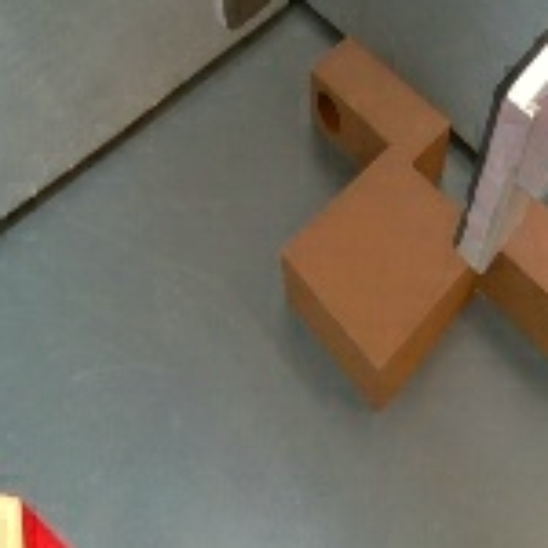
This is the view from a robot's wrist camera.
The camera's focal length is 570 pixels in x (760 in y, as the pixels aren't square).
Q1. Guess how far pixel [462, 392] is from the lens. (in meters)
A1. 0.246

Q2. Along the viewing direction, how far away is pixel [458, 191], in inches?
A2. 11.5

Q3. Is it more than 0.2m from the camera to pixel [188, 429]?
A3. Yes.

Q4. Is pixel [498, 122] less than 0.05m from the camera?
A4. No.

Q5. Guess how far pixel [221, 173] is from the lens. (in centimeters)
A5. 31.4

